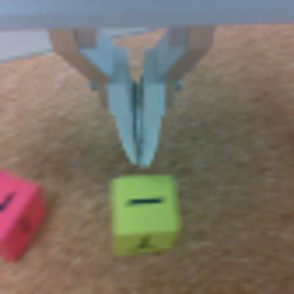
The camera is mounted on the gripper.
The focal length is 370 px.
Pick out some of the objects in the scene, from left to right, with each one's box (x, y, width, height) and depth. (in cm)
pink cube: [0, 172, 46, 90]; 19.5 cm
yellow-green cube: [112, 175, 70, 81]; 20.3 cm

